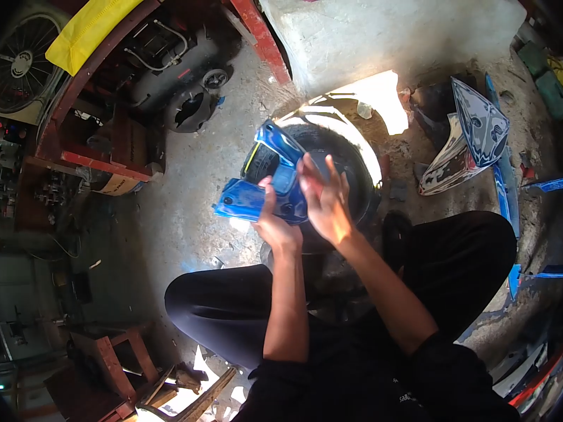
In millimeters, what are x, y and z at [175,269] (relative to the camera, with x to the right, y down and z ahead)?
(-492, 265, 890)

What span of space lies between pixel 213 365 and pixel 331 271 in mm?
721

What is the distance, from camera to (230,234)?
2.712 feet

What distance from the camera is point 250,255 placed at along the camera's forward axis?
0.789 m

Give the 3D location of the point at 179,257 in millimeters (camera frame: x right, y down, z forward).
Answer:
(-465, 207, 891)

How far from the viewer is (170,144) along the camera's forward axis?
3.178 feet

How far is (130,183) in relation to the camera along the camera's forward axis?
84.4 centimetres

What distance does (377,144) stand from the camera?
2.248 feet

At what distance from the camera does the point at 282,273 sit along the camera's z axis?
35.2cm

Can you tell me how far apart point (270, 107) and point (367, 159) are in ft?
1.722

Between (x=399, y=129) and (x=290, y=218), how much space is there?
1.842 feet

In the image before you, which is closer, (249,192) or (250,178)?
(249,192)

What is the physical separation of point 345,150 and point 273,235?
1.256 feet

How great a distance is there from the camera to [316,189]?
36.7cm

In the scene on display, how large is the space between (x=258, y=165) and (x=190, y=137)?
557mm

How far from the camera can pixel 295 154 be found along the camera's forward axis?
40.6cm

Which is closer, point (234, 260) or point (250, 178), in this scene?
point (250, 178)

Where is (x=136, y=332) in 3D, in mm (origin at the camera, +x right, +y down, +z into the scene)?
(-689, 566, 733)

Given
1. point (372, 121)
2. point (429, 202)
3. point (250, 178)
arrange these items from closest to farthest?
1. point (250, 178)
2. point (429, 202)
3. point (372, 121)

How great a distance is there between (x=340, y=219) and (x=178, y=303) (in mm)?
306

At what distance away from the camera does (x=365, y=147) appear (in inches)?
17.81

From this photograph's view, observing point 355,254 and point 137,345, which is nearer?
point 355,254

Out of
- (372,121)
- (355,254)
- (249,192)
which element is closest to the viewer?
(355,254)
